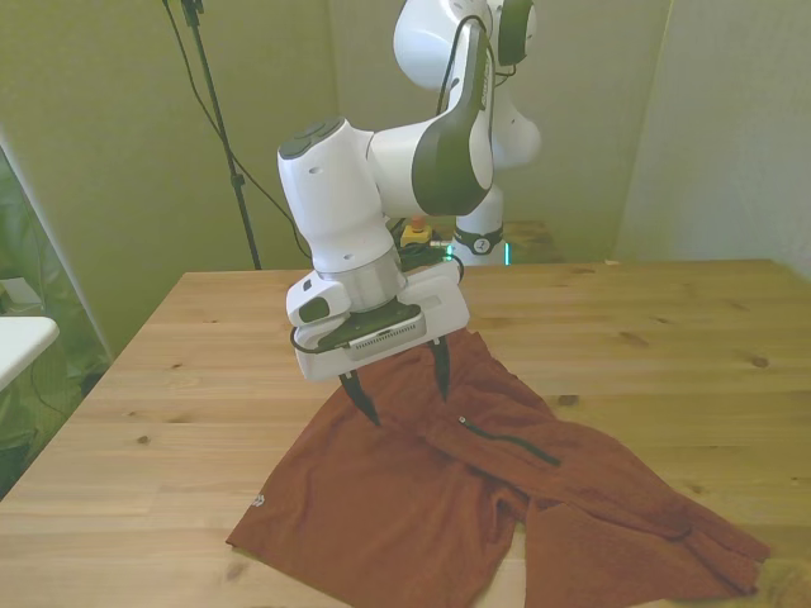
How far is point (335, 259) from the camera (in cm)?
48.2
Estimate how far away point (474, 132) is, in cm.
47.8
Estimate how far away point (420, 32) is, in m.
0.589
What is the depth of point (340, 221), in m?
0.459
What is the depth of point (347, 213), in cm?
45.8
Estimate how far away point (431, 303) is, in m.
0.550
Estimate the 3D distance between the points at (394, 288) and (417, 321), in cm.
6.0
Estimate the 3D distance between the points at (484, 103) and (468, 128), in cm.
7.1
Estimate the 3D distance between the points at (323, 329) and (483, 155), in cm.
24.4
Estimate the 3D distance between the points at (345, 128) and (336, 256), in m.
0.119
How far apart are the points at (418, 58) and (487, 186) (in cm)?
22.3
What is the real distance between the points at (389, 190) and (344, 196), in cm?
6.9
